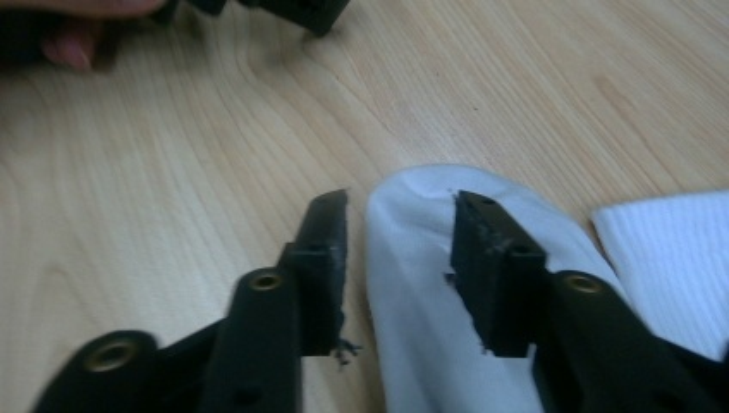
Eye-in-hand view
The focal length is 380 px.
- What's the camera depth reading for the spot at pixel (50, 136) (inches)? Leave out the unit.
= 6
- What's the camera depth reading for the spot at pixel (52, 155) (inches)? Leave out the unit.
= 6
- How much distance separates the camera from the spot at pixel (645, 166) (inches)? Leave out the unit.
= 6
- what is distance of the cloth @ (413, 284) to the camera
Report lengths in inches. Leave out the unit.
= 4
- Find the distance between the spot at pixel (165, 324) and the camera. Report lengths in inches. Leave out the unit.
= 5
